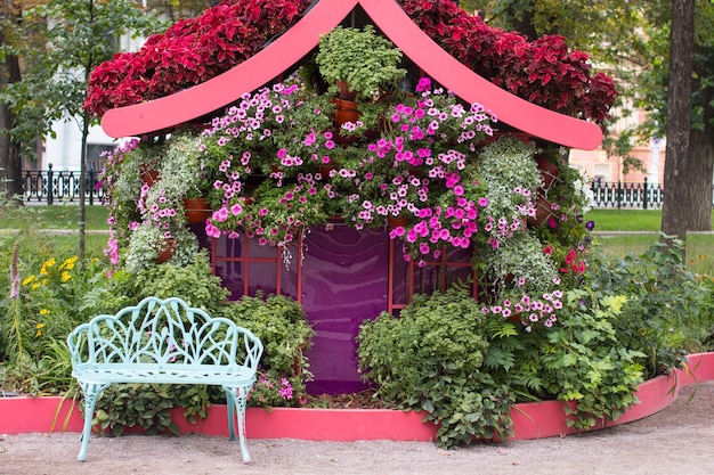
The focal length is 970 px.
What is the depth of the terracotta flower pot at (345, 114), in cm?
668.4
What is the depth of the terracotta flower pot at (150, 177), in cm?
697.7
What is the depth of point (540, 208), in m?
6.945
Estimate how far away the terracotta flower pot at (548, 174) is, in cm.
700.4
